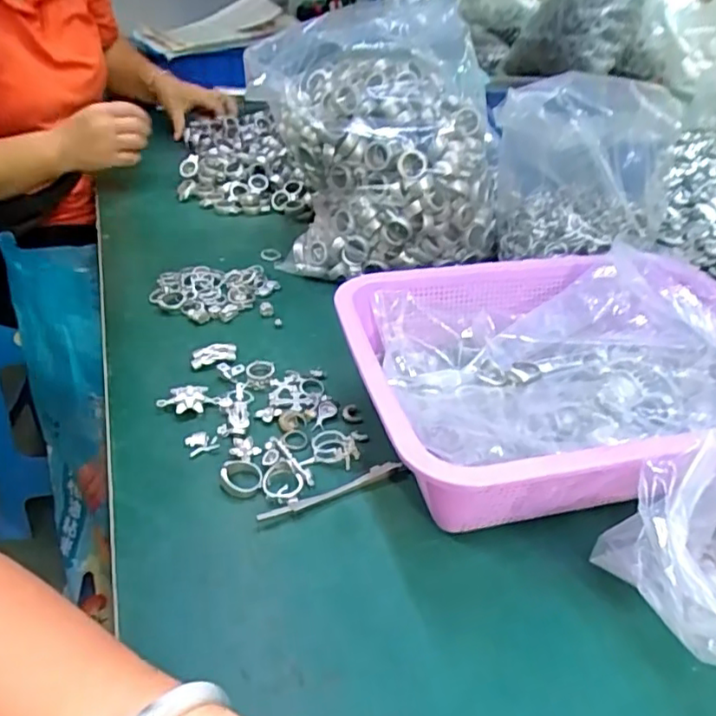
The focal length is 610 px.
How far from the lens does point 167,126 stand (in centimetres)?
100.1

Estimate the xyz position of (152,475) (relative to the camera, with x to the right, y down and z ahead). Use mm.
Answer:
(-136, 78, 401)

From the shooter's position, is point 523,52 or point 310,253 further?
point 523,52

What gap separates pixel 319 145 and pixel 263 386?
0.249 metres

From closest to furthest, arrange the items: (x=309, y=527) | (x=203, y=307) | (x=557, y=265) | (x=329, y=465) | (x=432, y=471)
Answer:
(x=432, y=471)
(x=309, y=527)
(x=329, y=465)
(x=557, y=265)
(x=203, y=307)

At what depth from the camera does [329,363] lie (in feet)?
1.642

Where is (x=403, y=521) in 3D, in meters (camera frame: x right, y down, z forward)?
(0.028, 0.103, 0.380)

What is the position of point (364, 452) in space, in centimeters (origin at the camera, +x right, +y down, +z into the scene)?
(0.4, 6.7, 42.6)

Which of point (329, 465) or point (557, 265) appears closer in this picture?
point (329, 465)

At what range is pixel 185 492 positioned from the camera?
0.391 meters

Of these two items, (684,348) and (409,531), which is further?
(684,348)

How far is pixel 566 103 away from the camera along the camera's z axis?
529 millimetres

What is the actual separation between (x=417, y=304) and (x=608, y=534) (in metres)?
0.216

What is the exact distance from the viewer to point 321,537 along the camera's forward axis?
36.5cm

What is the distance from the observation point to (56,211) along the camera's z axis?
94.2 cm

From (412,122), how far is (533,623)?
0.442 meters

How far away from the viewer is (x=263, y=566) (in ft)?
1.137

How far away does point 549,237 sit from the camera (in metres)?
0.575

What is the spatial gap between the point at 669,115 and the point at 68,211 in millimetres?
837

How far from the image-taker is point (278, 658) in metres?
0.301

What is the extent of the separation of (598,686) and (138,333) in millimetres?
435

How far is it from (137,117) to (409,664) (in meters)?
0.746

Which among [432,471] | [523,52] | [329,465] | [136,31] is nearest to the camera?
[432,471]
